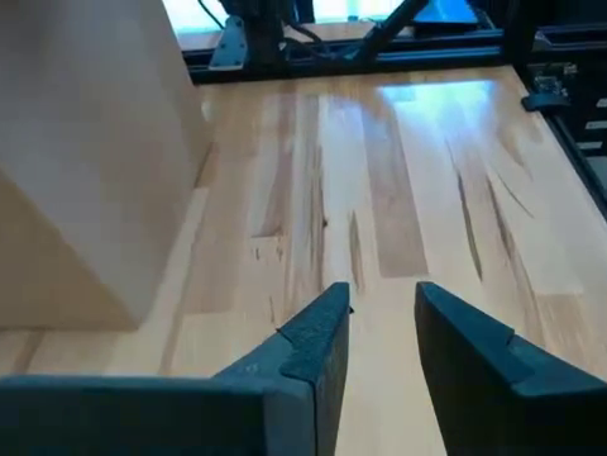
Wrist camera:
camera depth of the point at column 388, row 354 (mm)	318
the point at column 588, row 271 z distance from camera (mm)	337
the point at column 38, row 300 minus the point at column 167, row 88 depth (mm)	-84
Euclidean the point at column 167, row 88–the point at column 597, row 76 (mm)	584
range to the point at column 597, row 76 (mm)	553
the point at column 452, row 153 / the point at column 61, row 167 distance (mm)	380
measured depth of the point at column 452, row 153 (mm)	464
